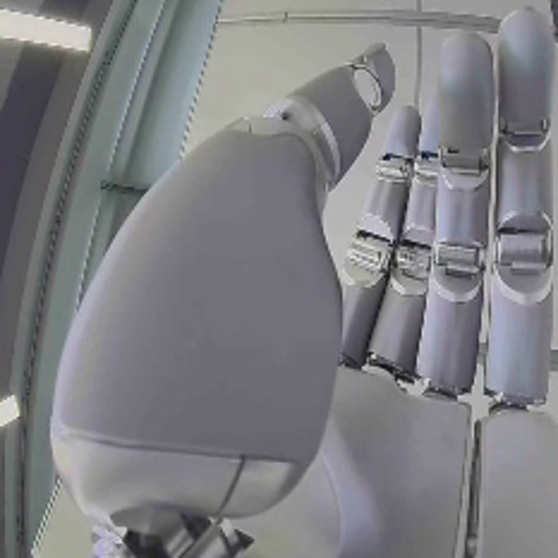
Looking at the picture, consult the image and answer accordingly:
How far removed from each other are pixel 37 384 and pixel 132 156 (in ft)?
3.788

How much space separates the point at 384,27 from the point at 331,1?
231mm

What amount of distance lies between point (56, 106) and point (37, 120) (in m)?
0.179

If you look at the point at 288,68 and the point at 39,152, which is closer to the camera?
the point at 288,68

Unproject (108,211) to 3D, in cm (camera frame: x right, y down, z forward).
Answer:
(-95.0, -25.9, 167.6)

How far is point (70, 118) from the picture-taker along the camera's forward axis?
1.393m

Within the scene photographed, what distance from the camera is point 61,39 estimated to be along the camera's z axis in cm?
98.1

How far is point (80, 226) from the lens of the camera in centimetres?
159.9

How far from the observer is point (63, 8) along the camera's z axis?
134.2 centimetres

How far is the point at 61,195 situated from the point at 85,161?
19.3cm

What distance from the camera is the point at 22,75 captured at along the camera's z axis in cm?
139.4

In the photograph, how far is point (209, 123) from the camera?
117.0 cm

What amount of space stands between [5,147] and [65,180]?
1.429ft

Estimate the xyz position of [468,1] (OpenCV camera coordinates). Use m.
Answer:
(0.659, -0.734, 0.818)

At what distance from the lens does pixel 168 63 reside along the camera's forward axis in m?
1.562

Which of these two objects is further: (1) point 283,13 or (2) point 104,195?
(2) point 104,195

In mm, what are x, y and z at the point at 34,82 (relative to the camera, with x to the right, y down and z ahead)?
(-1446, -809, 1441)

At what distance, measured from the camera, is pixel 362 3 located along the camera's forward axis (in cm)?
96.0

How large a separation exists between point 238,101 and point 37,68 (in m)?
1.370

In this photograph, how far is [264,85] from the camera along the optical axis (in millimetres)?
1097

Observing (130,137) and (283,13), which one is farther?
(130,137)
